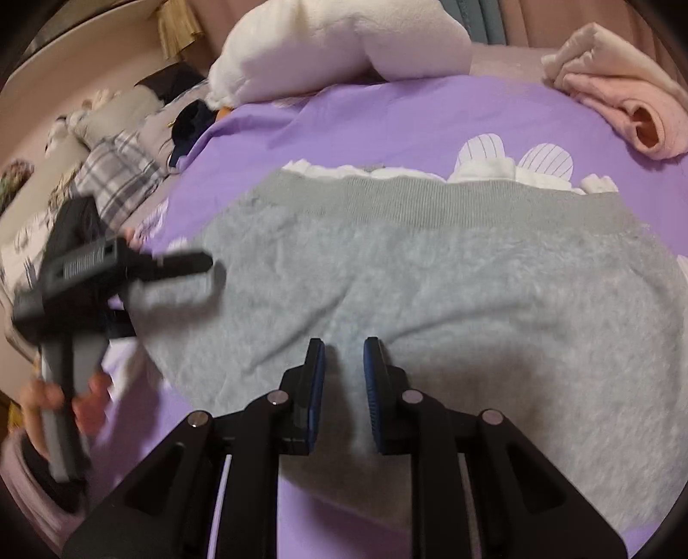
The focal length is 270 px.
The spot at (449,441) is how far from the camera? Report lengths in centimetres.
5.7 centimetres.
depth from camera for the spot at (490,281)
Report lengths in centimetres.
11.8 centimetres.
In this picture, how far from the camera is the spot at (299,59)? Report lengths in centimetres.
26.5 centimetres.
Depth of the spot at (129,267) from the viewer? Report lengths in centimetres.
11.2 centimetres.
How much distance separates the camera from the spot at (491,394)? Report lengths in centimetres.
9.2 centimetres.
